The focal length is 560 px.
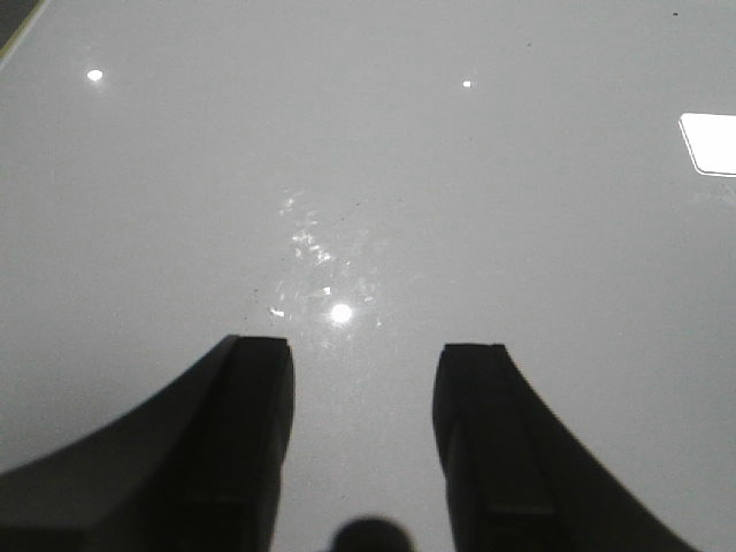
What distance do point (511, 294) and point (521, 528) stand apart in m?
0.30

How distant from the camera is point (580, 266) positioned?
1.243 ft

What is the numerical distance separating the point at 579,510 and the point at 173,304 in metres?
0.32

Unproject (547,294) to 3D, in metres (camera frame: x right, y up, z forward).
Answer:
(0.115, -0.029, 0.364)

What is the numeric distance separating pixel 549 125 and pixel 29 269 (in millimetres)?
397

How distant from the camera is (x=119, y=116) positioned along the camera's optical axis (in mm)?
461

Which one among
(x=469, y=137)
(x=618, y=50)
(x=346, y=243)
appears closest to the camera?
(x=346, y=243)

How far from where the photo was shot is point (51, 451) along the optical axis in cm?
29.7

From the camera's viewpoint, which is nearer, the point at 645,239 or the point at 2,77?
the point at 645,239

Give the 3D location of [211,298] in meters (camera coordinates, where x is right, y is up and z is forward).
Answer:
(-0.100, -0.030, 0.358)

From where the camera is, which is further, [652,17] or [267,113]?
[652,17]

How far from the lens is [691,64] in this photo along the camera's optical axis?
52.0 centimetres

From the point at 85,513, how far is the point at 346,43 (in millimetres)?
521

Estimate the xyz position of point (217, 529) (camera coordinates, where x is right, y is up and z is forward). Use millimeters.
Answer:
(-20, -37, 75)

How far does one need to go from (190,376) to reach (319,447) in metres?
0.22

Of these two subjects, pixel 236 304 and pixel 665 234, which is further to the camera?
pixel 665 234

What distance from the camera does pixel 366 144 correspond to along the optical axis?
0.45 meters

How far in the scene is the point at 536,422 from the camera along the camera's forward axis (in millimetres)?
91

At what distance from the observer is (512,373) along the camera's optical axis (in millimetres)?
106

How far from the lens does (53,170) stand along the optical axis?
0.42 meters

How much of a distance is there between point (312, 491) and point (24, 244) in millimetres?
256

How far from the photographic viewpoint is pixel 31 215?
397mm

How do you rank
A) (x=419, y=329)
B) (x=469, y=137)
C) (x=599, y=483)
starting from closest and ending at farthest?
(x=599, y=483), (x=419, y=329), (x=469, y=137)
